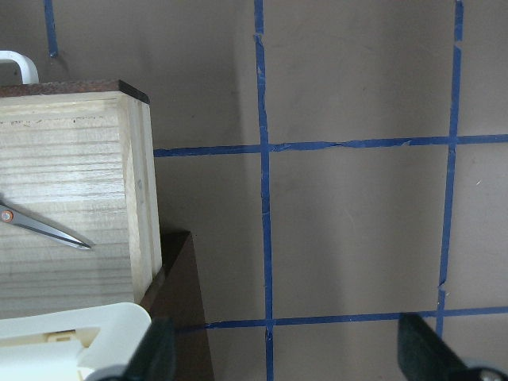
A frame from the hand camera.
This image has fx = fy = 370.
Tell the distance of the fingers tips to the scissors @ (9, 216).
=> 0.306 m
